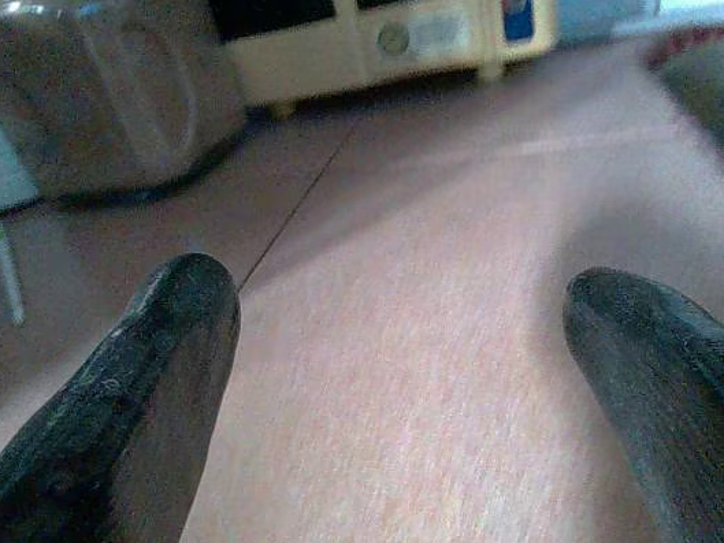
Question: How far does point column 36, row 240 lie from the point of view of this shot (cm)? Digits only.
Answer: 32.7

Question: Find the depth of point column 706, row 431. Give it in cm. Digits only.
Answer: 6.2

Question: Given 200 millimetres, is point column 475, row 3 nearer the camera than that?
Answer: no

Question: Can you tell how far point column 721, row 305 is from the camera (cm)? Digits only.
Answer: 15.2

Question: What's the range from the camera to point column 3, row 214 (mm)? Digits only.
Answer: 383

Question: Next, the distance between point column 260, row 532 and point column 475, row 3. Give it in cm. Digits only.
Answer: 31.7

